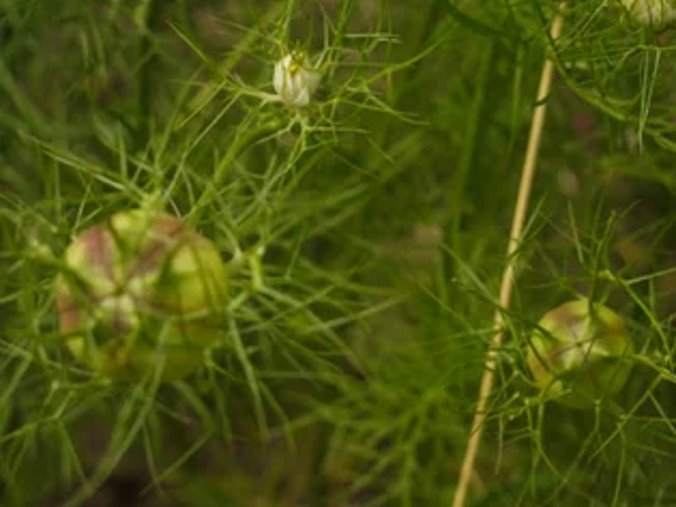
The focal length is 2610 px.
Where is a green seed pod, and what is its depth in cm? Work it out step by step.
Position in the image: (142, 297)
Edge pixels: (56, 295), (226, 297)
Apparent size = √((226 - 56)² + (297 - 295)²) = 170 px
Actual size ≈ 2.7 cm
Depth = focal length · actual size / apparent size = 2610 · 2.7 / 170 = 41.5 cm
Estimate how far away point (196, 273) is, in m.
0.412
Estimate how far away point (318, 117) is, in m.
0.475
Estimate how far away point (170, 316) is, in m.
0.410
